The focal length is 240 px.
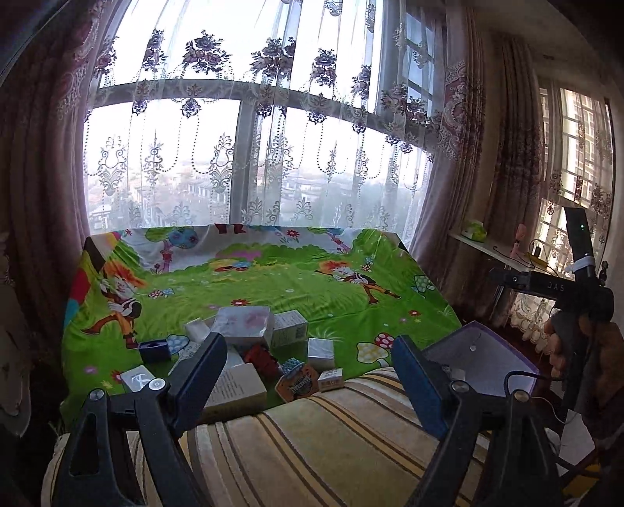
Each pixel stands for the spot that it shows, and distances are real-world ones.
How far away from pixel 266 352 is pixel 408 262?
511 mm

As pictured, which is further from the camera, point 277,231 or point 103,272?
point 277,231

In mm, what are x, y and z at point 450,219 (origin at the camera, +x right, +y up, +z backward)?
(757, 266, -1099)

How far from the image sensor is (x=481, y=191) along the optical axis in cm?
119.7

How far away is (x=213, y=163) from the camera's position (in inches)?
28.18

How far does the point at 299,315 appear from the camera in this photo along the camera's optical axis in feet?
1.346

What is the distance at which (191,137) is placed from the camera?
631 millimetres

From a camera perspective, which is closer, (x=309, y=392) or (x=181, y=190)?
(x=309, y=392)

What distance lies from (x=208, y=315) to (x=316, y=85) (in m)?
0.861

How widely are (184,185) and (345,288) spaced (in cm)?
62.1

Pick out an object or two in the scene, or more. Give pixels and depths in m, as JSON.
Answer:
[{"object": "green cartoon cloth", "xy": [312, 289], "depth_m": 0.584}]

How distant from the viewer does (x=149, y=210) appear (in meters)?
0.674

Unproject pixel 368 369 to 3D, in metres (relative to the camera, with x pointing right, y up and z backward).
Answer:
(0.098, -0.161, -0.354)

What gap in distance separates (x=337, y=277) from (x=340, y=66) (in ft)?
2.782

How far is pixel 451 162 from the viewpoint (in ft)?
3.096

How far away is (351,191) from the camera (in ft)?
3.244

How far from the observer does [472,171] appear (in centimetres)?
101.7

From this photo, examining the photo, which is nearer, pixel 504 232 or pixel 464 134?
pixel 464 134
